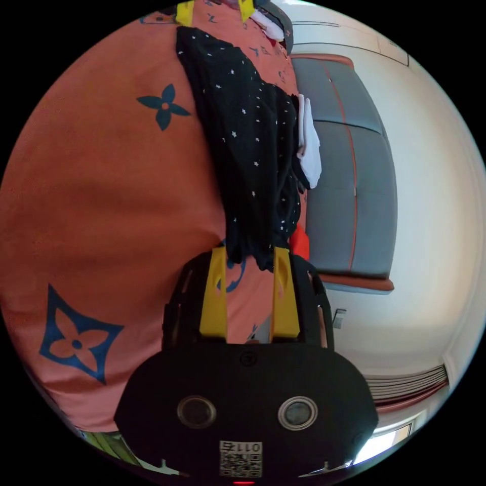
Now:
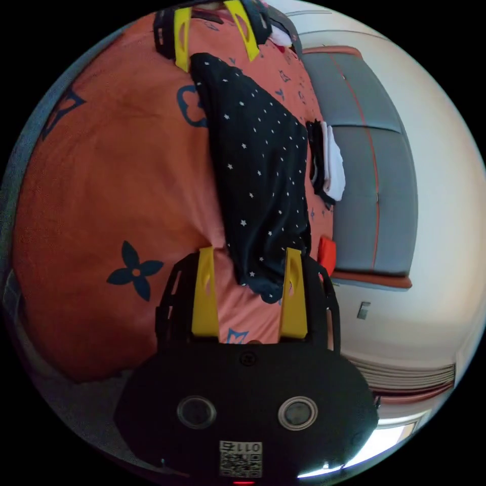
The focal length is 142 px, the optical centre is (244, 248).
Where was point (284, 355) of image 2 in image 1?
on the gripper
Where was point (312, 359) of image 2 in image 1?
on the gripper
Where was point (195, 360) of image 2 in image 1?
on the gripper
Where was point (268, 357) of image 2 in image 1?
on the gripper
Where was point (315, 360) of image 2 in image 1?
on the gripper
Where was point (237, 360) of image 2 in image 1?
on the gripper
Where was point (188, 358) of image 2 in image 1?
on the gripper
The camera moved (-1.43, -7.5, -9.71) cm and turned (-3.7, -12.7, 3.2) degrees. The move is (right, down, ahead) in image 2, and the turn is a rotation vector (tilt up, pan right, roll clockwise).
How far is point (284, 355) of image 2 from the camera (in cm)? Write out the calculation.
Match in image 1: it moves with the camera, so can't triangulate
Depth by eye ≈ 4.5 cm
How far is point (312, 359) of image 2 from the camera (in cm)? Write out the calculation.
Match in image 1: it moves with the camera, so can't triangulate
Depth by eye ≈ 4.2 cm
